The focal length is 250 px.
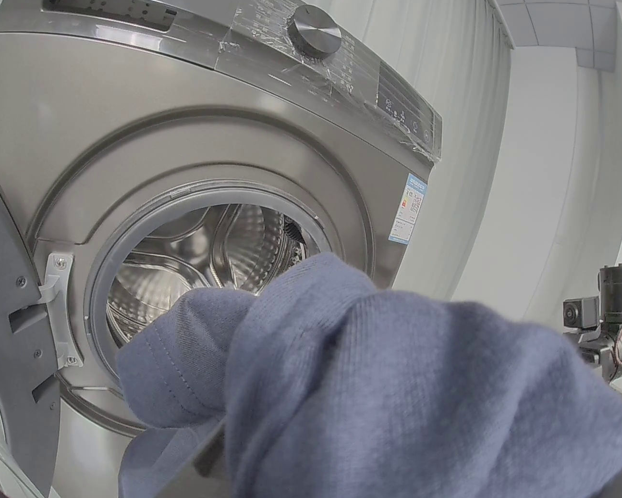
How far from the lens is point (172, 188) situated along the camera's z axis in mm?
203

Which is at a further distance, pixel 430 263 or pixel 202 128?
pixel 430 263

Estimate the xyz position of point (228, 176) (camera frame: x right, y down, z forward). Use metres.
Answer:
(-0.080, -0.072, 0.231)

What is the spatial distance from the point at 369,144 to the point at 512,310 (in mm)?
2402

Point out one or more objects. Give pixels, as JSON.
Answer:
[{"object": "cloth", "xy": [407, 417]}]

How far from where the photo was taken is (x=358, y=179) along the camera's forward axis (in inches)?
12.36

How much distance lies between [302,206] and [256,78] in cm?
14.3

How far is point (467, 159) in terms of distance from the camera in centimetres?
162.0

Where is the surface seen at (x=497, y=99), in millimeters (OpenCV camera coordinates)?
(1699, -1339, 1752)

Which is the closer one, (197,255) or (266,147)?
(266,147)

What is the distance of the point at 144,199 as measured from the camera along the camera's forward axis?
192 mm

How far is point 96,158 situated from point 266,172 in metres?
0.162

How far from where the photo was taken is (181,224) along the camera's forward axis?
18.67 inches

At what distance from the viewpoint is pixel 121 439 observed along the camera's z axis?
227 millimetres

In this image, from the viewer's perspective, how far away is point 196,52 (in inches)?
6.45

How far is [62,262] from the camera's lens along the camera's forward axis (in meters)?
0.160

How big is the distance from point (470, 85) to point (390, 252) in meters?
1.842

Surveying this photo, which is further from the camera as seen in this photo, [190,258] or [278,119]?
[190,258]
